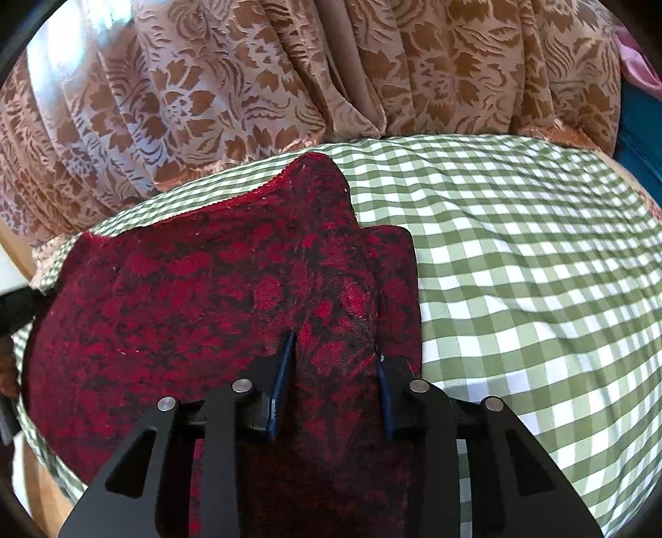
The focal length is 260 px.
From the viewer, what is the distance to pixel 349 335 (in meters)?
0.098

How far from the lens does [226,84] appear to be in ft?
1.002

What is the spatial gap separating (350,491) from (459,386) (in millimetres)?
86

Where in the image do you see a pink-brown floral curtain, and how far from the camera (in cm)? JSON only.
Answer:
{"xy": [257, 95], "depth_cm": 34.2}

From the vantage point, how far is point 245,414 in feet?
0.212

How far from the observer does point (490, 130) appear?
343 millimetres

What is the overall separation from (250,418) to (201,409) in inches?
0.70

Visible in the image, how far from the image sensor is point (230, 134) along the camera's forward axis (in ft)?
1.269

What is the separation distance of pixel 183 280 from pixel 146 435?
121 mm

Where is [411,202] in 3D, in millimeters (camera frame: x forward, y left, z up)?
(244, -80, 75)

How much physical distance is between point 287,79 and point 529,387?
44.3 cm

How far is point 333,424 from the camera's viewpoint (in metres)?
0.079

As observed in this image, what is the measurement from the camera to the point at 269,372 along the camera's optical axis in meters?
0.082

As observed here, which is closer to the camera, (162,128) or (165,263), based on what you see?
(165,263)

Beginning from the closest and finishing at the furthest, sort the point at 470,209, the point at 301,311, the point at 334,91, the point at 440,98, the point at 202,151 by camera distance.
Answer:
the point at 301,311
the point at 470,209
the point at 334,91
the point at 440,98
the point at 202,151

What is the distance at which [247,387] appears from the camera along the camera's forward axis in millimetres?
72

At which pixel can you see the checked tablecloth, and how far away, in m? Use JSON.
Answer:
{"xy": [517, 269], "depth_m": 0.165}

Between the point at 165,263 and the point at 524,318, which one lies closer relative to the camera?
the point at 524,318

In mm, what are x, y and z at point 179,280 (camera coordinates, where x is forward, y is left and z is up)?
(152, 103, -3)
